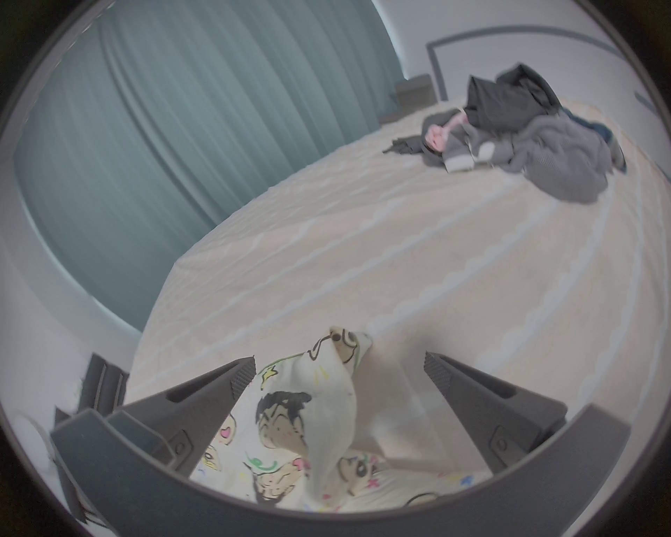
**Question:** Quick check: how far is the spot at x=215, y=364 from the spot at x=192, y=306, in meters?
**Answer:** Straight line: 0.243 m.

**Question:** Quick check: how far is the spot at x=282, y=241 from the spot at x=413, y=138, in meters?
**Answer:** Straight line: 0.428 m.

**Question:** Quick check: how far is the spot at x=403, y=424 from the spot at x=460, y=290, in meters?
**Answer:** Straight line: 0.123 m.

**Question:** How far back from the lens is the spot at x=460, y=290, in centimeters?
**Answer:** It's about 14.6 cm away.

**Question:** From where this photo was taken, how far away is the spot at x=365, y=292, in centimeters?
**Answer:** It's roughly 19.3 cm from the lens.

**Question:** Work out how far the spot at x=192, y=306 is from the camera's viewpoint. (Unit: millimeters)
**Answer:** The spot at x=192, y=306 sits about 369 mm away.

